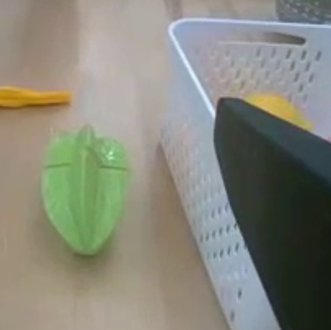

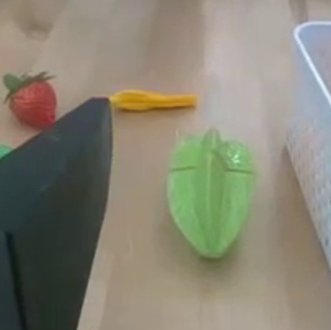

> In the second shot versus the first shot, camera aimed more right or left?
Left
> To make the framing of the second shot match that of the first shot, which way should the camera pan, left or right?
Right
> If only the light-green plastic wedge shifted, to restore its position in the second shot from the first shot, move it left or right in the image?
Right
